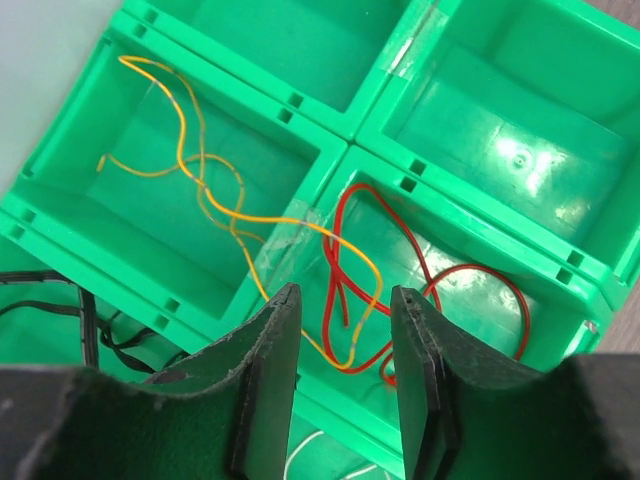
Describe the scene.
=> Several open green plastic bins are joined together, seen from above. An orange cord trails from one bin into the next, which also holds a red cord, while black and white cords lie in other bins. Two dark gripper fingers reach in from the bottom edge.
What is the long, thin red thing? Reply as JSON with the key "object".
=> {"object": "red cord"}
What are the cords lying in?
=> They are lying in open green plastic bins.
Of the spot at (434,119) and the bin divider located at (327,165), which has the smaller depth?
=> the bin divider located at (327,165)
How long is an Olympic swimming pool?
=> An Olympic swimming pool is 50 metres long.
